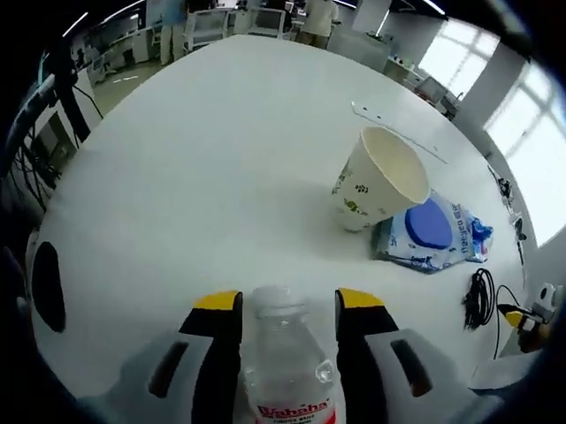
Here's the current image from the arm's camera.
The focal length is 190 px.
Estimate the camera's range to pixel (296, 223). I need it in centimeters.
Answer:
16.6 centimeters
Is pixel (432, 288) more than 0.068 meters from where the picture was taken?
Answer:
yes
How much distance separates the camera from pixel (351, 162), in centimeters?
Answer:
12.8 centimeters
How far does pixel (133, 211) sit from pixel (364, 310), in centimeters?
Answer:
20.2 centimeters
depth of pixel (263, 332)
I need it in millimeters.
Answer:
116 millimeters
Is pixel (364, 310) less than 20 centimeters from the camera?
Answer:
yes
